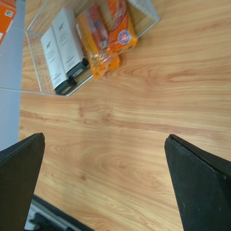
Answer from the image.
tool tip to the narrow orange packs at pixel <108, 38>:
349 mm
